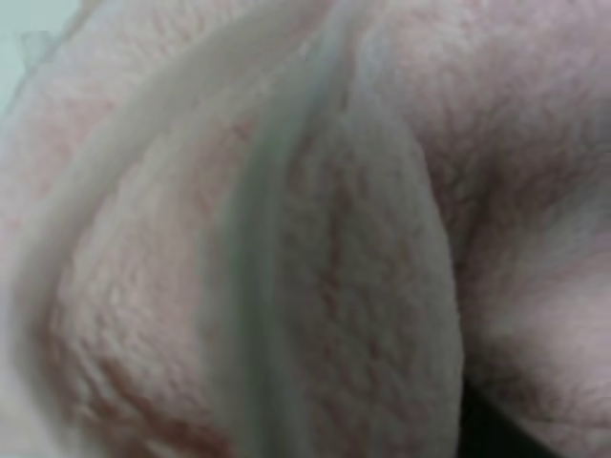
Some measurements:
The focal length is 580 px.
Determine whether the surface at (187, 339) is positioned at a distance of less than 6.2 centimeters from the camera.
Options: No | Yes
No
